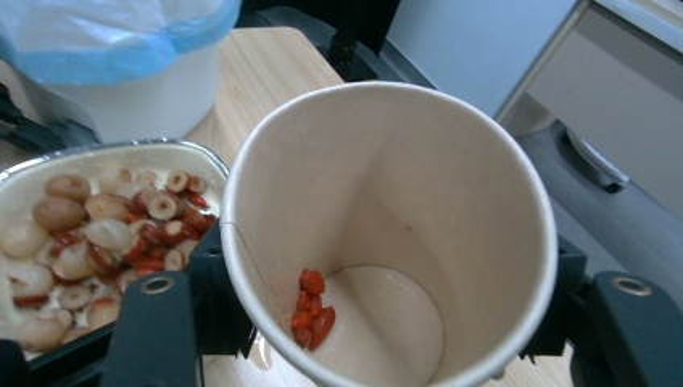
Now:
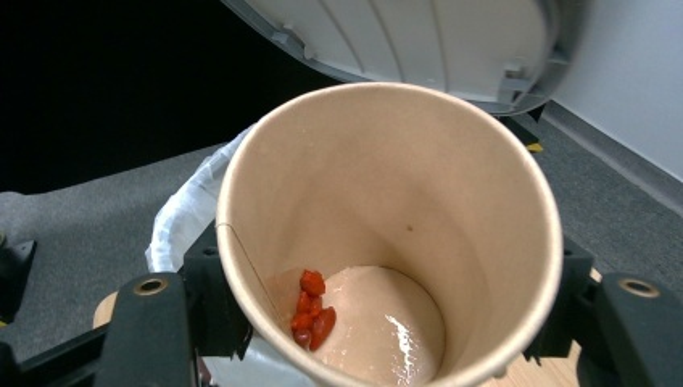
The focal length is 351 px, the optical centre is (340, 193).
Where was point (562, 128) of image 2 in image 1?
[398, 71]
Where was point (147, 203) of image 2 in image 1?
out of view
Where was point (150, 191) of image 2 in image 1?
out of view
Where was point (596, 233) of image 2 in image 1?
hidden
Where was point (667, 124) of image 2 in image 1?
[462, 72]
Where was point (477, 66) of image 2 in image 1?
out of view
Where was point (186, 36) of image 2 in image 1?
out of view
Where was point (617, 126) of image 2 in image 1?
[434, 72]
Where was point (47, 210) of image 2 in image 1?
out of view
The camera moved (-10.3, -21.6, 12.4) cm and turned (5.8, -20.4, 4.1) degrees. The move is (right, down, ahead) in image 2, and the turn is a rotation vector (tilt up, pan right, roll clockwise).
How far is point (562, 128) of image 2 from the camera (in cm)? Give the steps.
Same point in image 1: (398, 71)
Lens distortion: small
Corrected for the turn = (398, 71) rotated by (-5.8, 20.4, -4.1) degrees = (527, 88)
Disparity in y = 88 - 128 = -40 px
Pixels from centre = 88 - 193 = -105 px
Depth = (focal length · move down - pixels from centre · move ahead) / disparity = (351 · (-21.6) - (-105) · 12.4) / (-40) = (-7581.6 - (-1302)) / (-40) = -6279.6 / (-40) = 157.0 cm
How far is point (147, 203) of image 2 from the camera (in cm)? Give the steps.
Same point in image 1: out of view, so can't triangulate
Depth ≈ 146.4 cm
